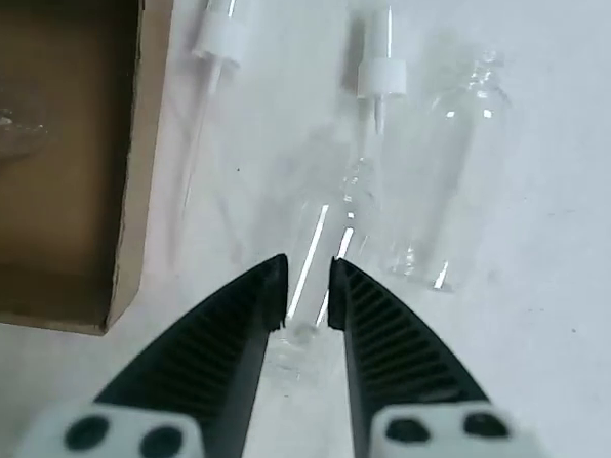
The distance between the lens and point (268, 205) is 9.6 in.
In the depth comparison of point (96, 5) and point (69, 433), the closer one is point (69, 433).
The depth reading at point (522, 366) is 10.4 in.
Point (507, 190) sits 9.7 in from the camera.
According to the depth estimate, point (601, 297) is 10.2 in from the camera.
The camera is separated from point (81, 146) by 9.3 in.
